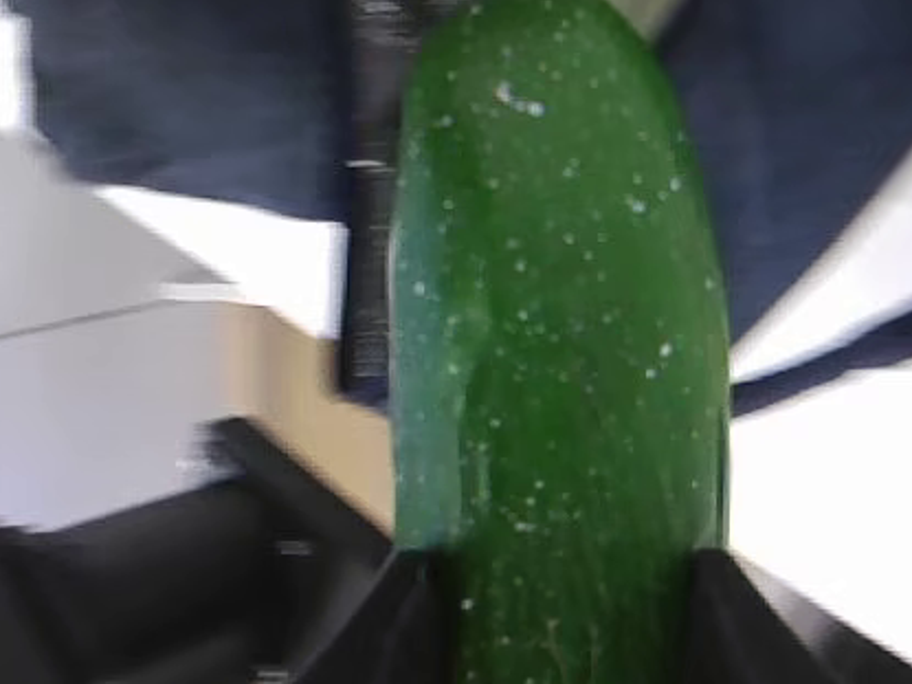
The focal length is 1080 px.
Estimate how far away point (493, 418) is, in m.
0.113
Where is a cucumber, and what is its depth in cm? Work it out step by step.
Location: (559, 346)
Endpoints: (397, 479), (724, 474)
Apparent size = √((724 - 397)² + (479 - 474)²) = 327 px
Real size ≈ 3.7 cm
Depth = focal length × real size / apparent size = 1080 × 3.7 / 327 = 12.2 cm
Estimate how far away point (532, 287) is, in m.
0.113
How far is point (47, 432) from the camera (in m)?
1.319
